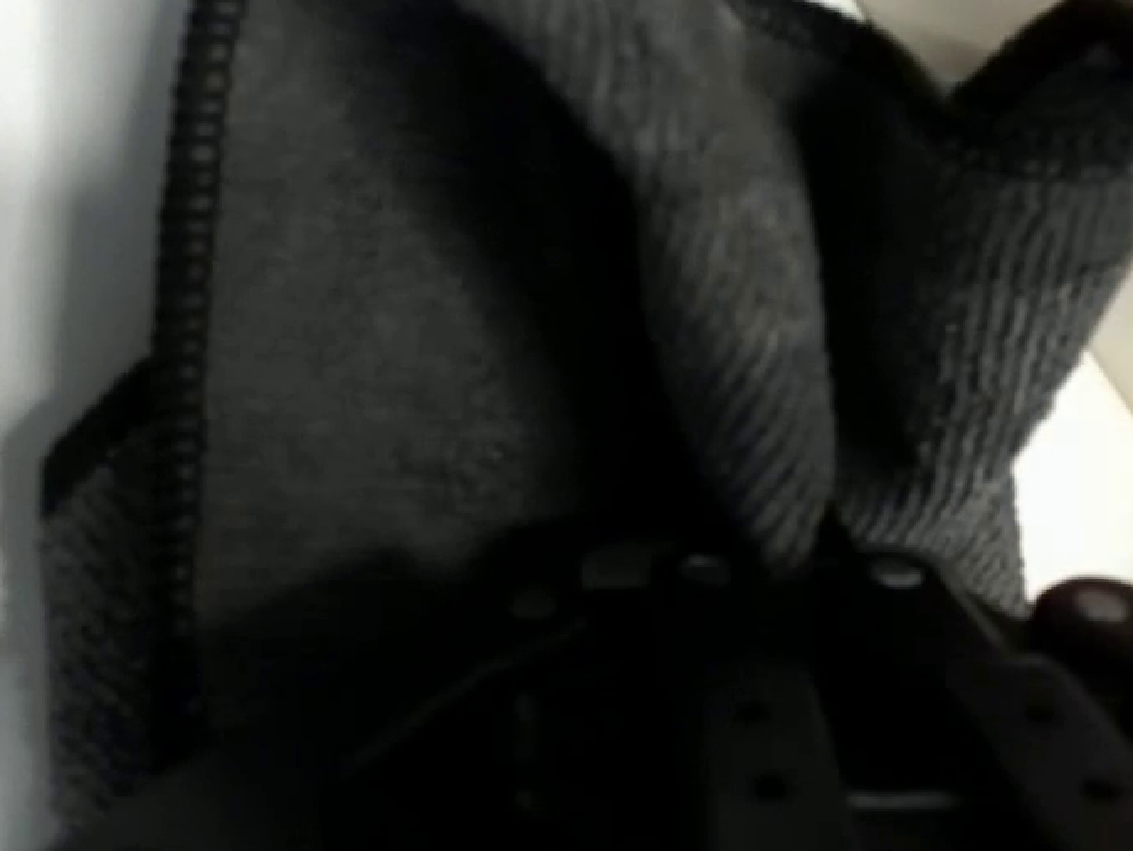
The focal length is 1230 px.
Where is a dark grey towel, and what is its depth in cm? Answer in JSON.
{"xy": [560, 333], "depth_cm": 13.9}
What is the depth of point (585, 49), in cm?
11.4
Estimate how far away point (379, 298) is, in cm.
13.5
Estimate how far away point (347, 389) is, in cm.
13.6
